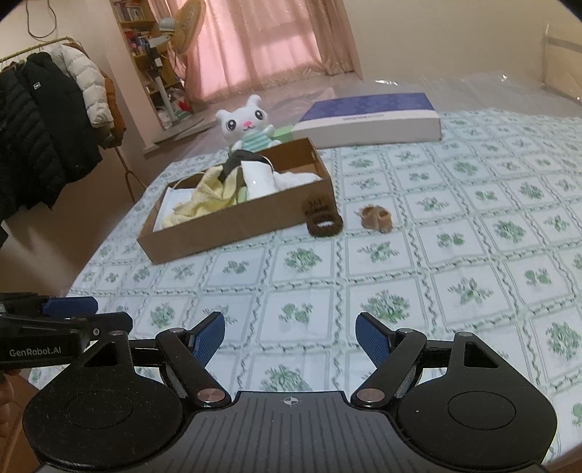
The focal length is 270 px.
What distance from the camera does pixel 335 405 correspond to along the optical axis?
0.054m

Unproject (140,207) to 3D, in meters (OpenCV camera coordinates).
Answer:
(-0.421, -0.126, 0.679)

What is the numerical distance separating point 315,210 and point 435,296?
0.221 metres

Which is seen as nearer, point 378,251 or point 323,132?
point 378,251

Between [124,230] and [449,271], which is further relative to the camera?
[124,230]

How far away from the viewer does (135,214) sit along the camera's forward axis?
0.653 metres

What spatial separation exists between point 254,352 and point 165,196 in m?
0.406

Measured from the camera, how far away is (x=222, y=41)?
1.658 meters

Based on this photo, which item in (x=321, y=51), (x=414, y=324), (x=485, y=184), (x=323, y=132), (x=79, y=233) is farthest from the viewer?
(x=321, y=51)

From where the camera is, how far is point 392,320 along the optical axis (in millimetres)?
260

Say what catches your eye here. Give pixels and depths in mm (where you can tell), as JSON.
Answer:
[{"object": "brown cardboard box", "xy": [233, 226], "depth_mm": 414}, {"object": "white plush bunny", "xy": [247, 126], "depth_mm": 602}, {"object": "flat blue-and-white box", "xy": [371, 118], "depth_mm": 543}, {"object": "dark brown hair tie", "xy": [325, 226]}, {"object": "yellow cloth", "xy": [207, 198], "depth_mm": 459}]

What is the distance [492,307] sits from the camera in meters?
0.223

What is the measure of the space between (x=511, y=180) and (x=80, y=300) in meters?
0.621

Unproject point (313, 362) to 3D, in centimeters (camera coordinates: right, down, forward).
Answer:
(2.4, 10.9, 25.3)

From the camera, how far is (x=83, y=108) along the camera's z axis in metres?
0.777

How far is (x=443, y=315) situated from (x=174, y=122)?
1.913 m

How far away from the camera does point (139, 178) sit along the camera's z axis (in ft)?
5.171

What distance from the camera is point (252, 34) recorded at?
159.9 cm
